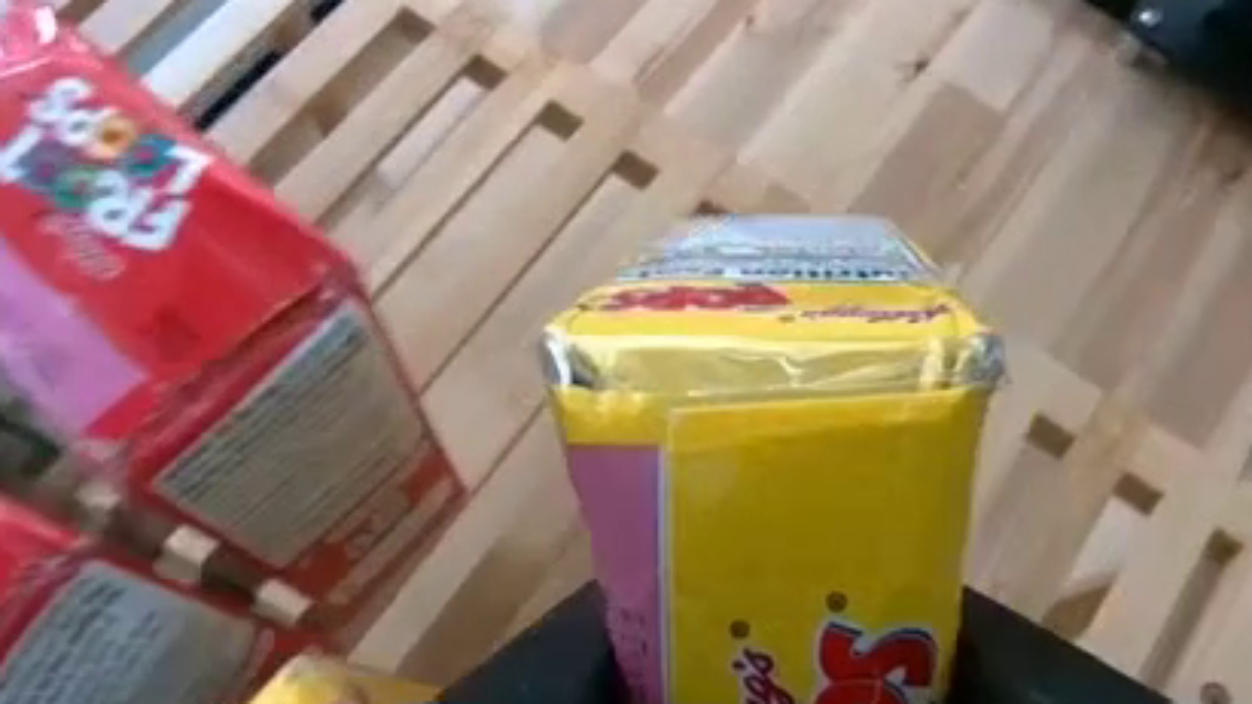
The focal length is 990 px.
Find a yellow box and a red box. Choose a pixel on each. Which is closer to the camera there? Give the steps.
Yellow box: at (781, 364), depth ≈ 7.2 cm
Red box: at (162, 306), depth ≈ 12.4 cm
Compare the depths: 7.2 < 12.4
Closer: yellow box
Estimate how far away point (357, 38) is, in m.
0.28
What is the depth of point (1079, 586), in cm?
24.7
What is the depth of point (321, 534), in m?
0.17
